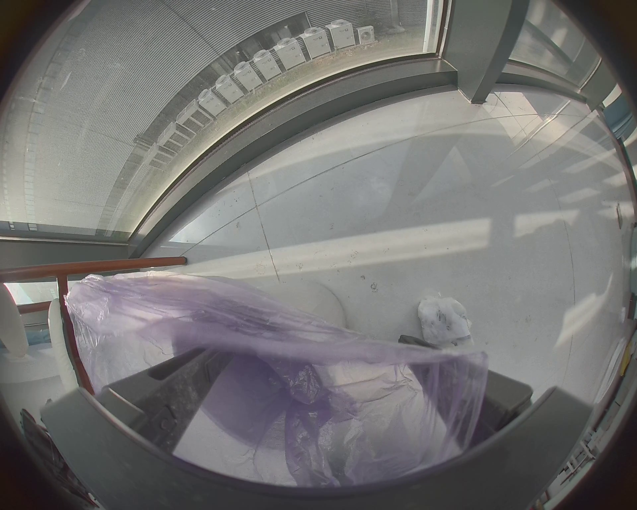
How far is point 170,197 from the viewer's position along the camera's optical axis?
0.442m

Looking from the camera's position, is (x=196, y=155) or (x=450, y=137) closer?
(x=450, y=137)

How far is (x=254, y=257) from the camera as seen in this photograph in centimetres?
40.4

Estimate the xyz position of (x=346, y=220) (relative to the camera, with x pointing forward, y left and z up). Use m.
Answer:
(0.348, -0.059, 0.075)

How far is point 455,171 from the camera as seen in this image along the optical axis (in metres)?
0.285

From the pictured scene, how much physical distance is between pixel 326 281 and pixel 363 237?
11.9 centimetres

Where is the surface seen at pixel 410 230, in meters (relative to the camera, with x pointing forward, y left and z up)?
(0.314, -0.184, 0.051)

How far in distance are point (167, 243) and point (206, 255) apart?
255 mm

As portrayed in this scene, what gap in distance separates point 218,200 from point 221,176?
0.070 m

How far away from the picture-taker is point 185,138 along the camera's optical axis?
0.333 metres

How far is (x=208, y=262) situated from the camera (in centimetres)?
44.8

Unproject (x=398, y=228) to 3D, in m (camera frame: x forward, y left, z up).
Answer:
(0.321, -0.161, 0.056)

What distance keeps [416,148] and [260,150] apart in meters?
0.382

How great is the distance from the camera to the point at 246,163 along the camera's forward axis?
0.417 metres

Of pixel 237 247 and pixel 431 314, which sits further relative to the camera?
pixel 237 247

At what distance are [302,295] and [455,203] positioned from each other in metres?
0.382

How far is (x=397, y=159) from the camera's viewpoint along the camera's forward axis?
1.048 feet

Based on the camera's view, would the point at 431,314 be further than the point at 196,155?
No

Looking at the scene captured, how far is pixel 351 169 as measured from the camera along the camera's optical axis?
0.346 meters

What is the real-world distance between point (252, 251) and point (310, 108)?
1.212ft

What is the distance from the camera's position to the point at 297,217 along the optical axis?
37.6cm
